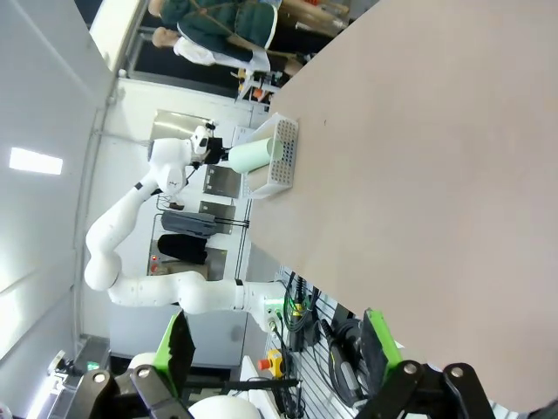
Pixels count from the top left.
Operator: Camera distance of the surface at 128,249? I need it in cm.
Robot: 392
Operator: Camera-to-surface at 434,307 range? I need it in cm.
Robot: 33
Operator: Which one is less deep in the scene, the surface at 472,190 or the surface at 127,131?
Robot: surface at 472,190
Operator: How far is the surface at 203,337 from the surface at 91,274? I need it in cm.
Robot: 360
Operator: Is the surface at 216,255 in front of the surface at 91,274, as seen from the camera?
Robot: no
